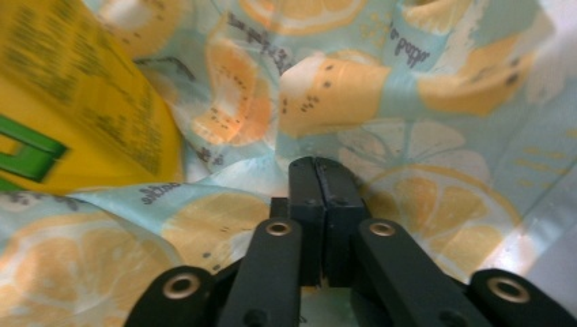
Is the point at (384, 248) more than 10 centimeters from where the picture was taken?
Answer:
No
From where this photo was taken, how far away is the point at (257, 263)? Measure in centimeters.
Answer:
6.0 centimeters
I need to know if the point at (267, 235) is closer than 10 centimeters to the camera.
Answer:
Yes
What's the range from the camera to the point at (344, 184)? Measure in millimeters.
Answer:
87 millimeters
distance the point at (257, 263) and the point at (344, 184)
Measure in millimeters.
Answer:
38 millimeters
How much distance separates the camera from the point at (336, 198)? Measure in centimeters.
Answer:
8.0 centimeters
